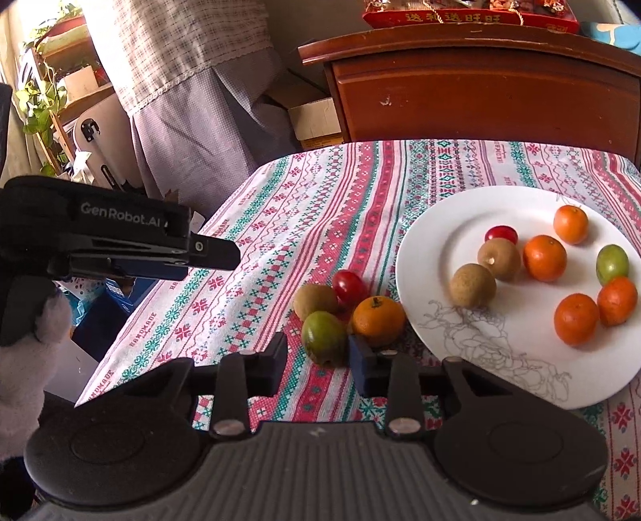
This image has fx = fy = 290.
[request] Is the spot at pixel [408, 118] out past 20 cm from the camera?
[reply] yes
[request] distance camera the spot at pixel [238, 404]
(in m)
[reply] 0.066 m, roughly.
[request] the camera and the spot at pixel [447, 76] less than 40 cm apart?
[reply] yes
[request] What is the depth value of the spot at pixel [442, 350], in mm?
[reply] Approximately 142 mm.
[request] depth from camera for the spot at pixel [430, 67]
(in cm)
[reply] Around 27.2 cm.
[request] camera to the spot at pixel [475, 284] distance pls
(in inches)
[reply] The camera is 5.9 in from the spot at pixel [475, 284].
